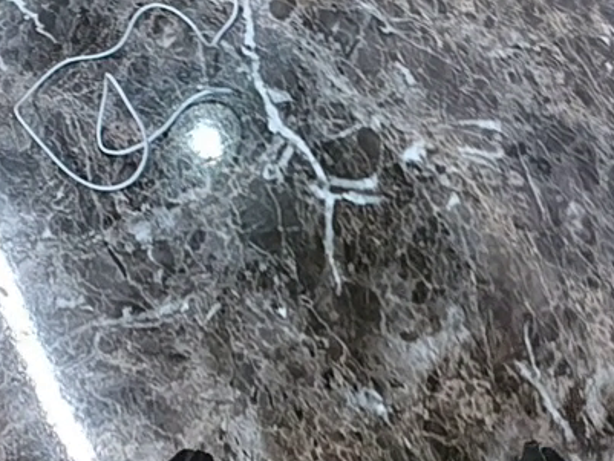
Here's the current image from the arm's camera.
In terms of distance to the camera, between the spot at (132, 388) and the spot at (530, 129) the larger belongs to the spot at (530, 129).
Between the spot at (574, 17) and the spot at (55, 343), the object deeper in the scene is the spot at (574, 17).
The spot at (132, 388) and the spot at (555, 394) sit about 0.193m from each other.
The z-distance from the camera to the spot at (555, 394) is 0.217m.
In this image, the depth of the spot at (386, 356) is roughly 0.225m.
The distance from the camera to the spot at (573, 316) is 0.227m.
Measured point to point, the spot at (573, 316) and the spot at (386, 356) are 0.094m apart.
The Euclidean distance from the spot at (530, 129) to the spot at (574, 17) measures 0.097m.
